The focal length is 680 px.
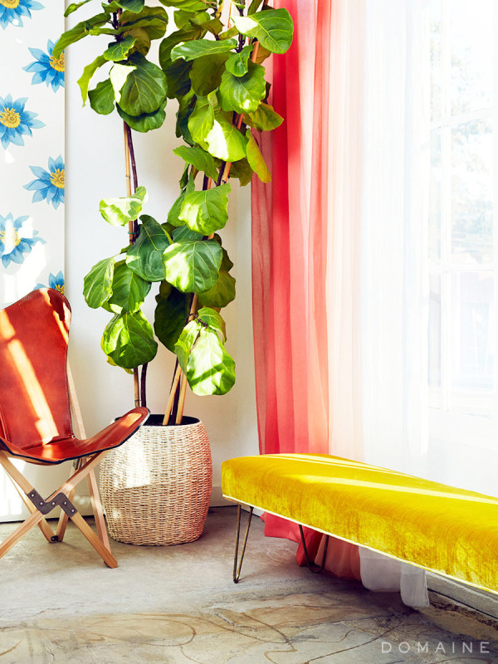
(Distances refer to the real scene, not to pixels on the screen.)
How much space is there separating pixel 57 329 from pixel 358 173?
1.35m

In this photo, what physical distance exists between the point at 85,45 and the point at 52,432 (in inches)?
69.2

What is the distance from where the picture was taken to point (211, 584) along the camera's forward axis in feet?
7.18

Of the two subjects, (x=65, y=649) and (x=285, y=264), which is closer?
(x=65, y=649)

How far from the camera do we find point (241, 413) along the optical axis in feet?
11.0

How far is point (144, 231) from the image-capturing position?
2688 mm

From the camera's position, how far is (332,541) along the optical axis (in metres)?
2.34

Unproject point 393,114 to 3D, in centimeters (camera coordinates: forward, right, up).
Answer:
(207, 44, 66)

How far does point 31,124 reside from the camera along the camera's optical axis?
3021 mm

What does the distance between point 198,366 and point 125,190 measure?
46.8 inches

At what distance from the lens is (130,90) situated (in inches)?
103

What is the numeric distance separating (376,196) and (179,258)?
29.8 inches

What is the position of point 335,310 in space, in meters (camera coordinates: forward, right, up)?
(2.34, 0.30, 0.07)

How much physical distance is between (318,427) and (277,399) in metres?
0.31

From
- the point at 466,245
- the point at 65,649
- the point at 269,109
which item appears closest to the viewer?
the point at 65,649

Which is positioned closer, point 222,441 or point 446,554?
point 446,554

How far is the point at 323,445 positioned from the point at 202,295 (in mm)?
786

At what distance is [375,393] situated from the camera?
2129mm

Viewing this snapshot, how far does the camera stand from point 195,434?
2719mm

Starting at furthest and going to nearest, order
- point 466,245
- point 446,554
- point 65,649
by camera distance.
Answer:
point 466,245 > point 65,649 > point 446,554

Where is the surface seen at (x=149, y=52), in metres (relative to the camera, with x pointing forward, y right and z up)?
(3.26, -0.47, 1.33)

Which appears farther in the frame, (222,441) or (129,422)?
(222,441)

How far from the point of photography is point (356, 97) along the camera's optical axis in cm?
218
